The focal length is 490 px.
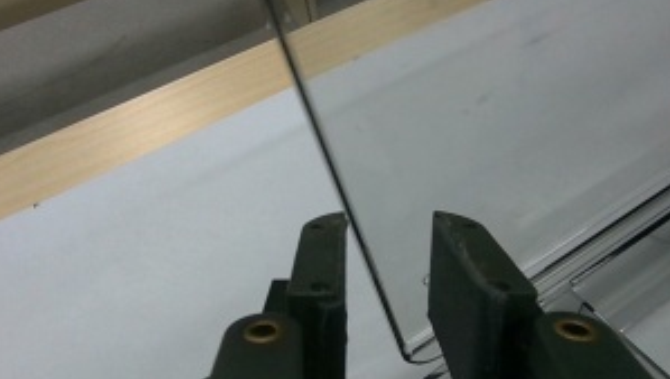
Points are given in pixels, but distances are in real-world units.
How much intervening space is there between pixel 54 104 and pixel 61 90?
8.2cm

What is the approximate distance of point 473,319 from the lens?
75mm

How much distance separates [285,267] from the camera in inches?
8.23

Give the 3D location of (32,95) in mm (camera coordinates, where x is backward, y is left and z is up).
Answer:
(-1817, 1099, 340)

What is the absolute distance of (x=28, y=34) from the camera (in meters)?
2.177

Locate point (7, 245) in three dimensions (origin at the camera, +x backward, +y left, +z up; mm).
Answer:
(-246, 164, -28)

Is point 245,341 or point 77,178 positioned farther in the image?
point 77,178

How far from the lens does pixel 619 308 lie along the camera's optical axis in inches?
6.68

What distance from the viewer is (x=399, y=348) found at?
17.2 cm

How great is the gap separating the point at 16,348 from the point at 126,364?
53 millimetres

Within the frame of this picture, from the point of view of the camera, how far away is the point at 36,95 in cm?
181.2

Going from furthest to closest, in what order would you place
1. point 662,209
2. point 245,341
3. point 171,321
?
point 171,321, point 662,209, point 245,341

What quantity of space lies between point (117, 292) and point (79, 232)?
1.98 inches

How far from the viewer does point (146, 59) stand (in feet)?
6.155

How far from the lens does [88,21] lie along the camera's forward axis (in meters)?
2.183

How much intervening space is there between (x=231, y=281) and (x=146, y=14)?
7.297ft

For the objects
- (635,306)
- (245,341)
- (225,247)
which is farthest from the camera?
(225,247)

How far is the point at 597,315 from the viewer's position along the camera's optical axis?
0.165 metres

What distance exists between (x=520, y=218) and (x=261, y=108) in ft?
0.533

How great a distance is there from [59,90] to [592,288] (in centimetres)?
201.0

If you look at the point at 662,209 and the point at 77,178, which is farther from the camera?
the point at 77,178

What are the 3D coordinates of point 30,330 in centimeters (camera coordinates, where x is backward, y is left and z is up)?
(-20.7, 13.0, -6.1)

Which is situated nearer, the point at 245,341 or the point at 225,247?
the point at 245,341
